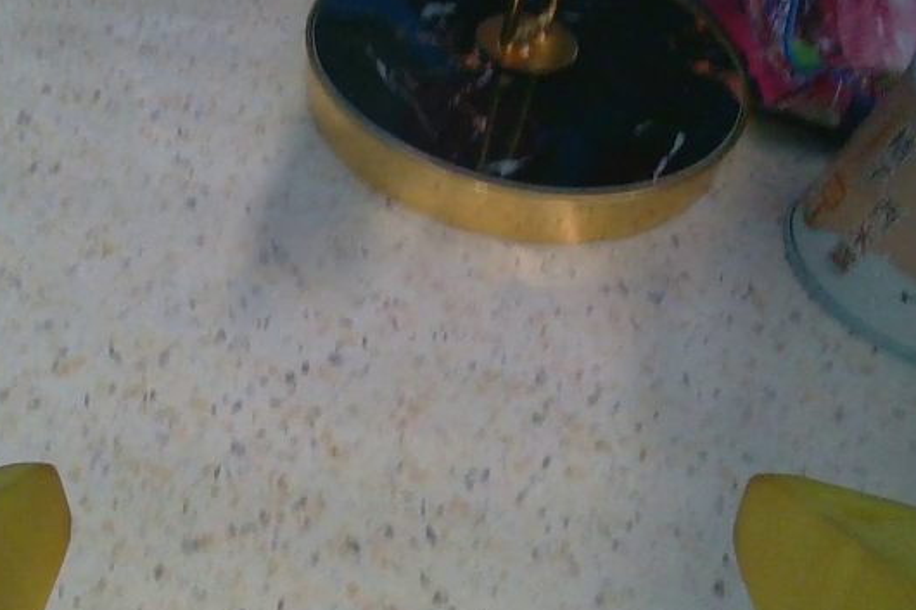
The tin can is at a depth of 18 cm.
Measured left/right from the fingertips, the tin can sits 13 cm right.
